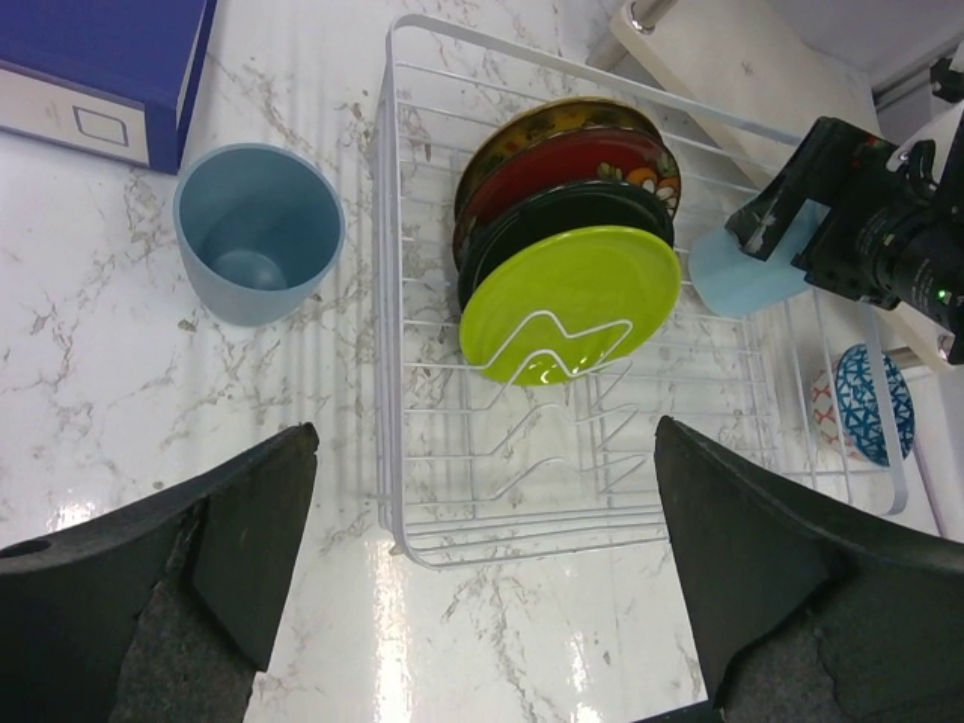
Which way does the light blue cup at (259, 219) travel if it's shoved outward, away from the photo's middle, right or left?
left

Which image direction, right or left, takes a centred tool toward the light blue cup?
left

